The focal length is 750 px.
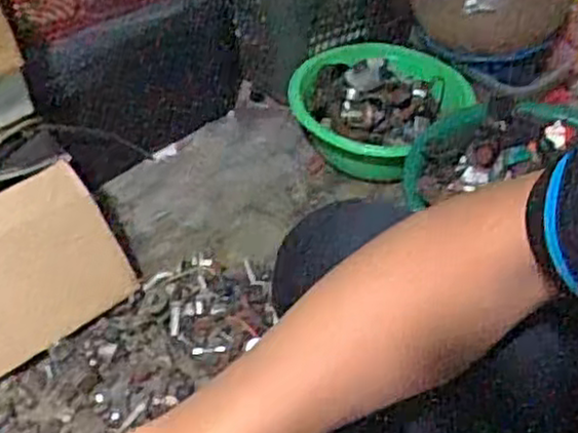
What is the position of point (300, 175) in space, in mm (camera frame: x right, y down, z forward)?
(17, -59, 1093)

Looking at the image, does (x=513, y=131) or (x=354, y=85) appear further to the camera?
(x=354, y=85)

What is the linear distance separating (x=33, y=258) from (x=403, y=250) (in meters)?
0.628

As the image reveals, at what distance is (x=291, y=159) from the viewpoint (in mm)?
1109

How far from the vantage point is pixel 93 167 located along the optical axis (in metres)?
1.049

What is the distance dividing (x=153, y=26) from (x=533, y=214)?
807 millimetres

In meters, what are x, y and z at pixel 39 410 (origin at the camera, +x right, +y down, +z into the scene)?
(-0.280, 0.218, 0.859)

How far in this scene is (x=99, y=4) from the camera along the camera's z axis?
3.240 feet

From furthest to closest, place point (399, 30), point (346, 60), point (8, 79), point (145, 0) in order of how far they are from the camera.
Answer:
point (399, 30), point (346, 60), point (145, 0), point (8, 79)

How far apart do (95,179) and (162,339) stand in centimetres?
27.5

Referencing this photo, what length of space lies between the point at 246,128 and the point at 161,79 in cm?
15.5

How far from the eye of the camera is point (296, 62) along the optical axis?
3.932 feet

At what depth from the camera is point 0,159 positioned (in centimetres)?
92.3

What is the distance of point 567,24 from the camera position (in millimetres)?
1119

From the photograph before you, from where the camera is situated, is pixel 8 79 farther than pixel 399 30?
No

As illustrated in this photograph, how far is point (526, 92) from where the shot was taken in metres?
1.144

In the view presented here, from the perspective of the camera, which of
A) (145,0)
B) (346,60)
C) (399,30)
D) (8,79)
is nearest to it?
(8,79)

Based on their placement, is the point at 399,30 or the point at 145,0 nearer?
the point at 145,0

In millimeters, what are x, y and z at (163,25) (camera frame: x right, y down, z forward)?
(-177, -270, 1073)

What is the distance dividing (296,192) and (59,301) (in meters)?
0.363

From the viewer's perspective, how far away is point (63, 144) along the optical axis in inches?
38.41

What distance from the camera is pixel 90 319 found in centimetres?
91.8

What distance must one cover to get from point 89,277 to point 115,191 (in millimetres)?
183
